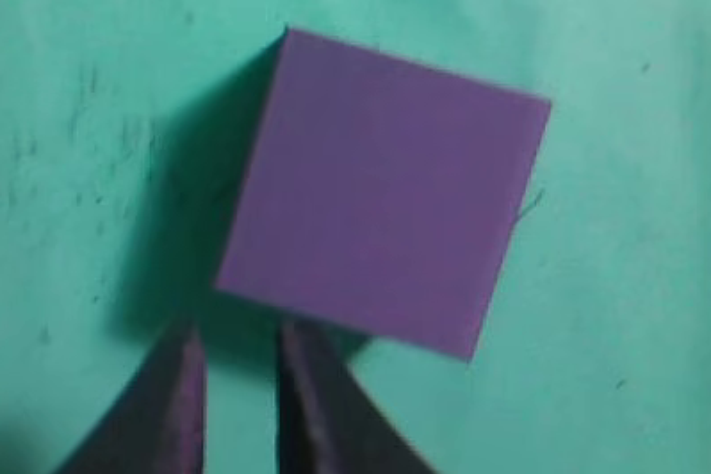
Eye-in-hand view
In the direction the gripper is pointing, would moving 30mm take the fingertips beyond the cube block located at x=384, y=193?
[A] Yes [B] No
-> B
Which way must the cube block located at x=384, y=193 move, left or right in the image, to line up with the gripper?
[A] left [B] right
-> A
